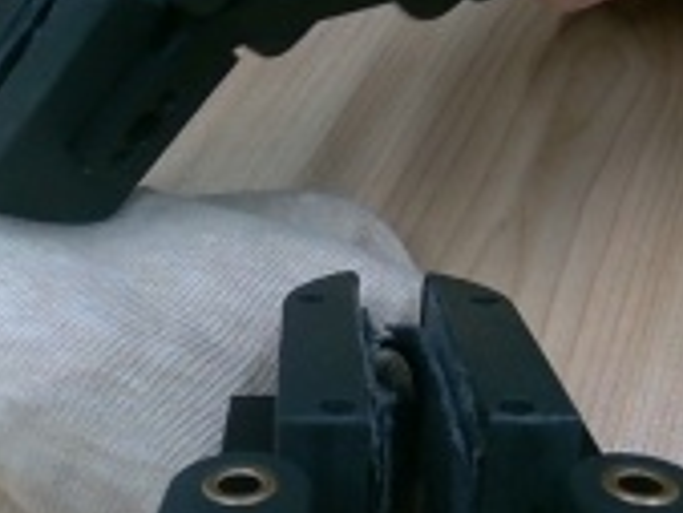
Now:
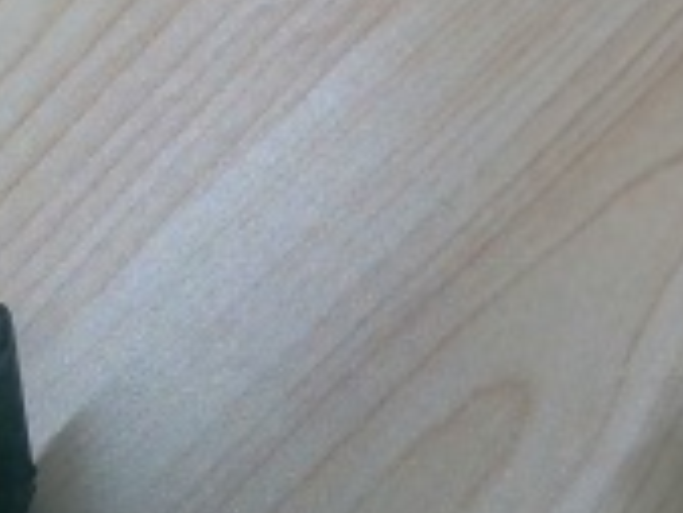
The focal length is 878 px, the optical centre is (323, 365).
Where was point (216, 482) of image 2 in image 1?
out of view
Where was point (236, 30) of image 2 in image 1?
out of view
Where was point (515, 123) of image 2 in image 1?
out of view
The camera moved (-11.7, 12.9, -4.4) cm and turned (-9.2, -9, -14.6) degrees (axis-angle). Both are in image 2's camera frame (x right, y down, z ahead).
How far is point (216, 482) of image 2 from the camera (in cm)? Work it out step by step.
In image 1: out of view, so can't triangulate
Depth ≈ 10.0 cm
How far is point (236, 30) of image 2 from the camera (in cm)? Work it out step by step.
In image 1: out of view, so can't triangulate
Depth ≈ 12.7 cm
